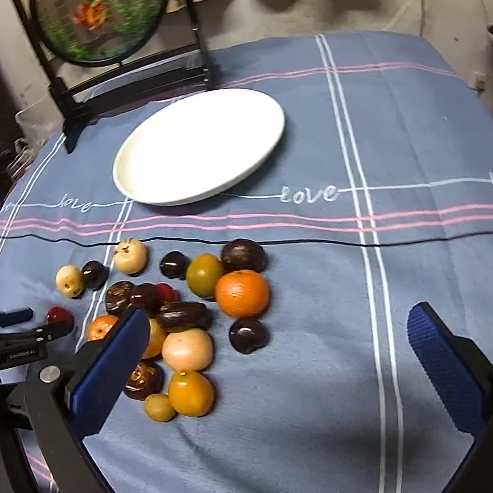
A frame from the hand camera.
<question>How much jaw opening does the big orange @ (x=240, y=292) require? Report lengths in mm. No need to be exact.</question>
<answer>47 mm.</answer>
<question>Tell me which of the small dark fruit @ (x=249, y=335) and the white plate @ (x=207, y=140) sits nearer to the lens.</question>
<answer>The small dark fruit.</answer>
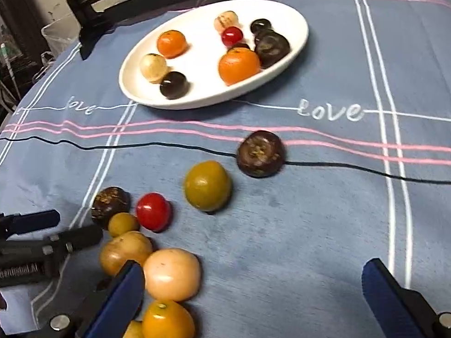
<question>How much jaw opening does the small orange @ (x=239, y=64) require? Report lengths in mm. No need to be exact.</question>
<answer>45 mm.</answer>
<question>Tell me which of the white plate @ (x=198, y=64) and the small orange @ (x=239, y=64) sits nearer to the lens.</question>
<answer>The small orange.</answer>
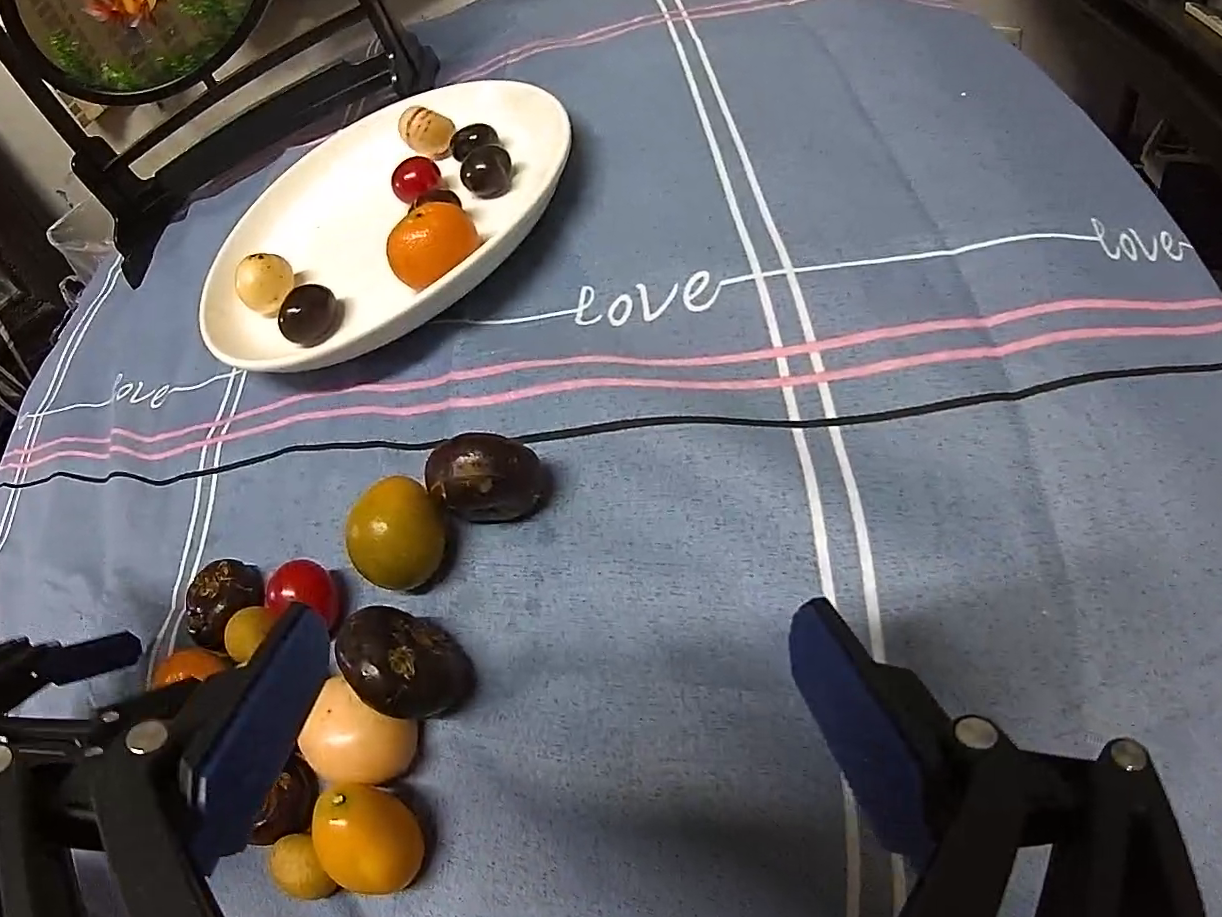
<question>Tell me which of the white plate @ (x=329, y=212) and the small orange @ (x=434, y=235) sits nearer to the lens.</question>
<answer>The small orange.</answer>
